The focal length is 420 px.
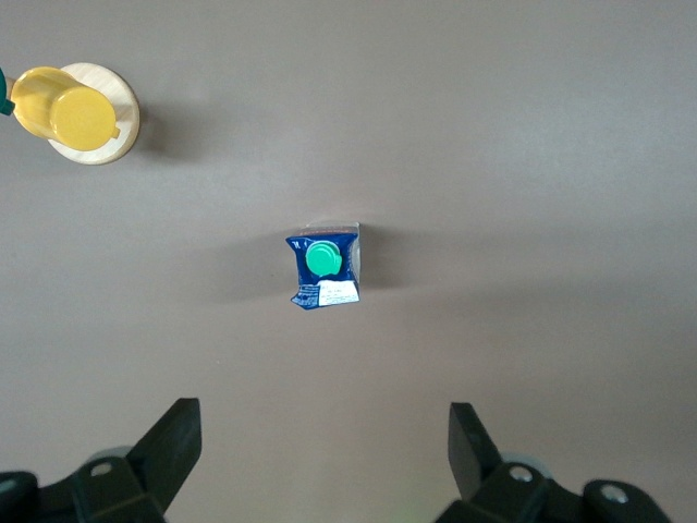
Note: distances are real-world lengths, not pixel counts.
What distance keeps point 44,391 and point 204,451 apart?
0.257m

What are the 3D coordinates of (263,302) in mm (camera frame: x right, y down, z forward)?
(-129, 52, 613)

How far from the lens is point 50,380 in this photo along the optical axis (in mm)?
630

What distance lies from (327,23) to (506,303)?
1.513 ft

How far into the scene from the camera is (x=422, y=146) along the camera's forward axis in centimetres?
58.1

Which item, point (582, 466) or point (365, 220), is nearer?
point (365, 220)

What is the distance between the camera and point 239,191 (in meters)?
0.590

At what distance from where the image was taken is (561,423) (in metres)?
0.643

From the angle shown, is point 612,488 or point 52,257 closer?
point 612,488

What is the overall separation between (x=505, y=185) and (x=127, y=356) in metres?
0.604

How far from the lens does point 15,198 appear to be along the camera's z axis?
590 mm

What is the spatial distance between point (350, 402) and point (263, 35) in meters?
0.533

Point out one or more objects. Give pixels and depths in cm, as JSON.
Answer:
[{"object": "milk", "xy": [323, 265], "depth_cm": 39.9}]

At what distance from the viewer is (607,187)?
0.590 m

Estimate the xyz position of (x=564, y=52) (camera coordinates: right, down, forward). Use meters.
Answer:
(0.287, -0.288, 0.564)

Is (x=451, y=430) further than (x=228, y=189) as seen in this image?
No

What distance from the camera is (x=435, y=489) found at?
0.659m

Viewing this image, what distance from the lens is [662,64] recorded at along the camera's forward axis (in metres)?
0.567
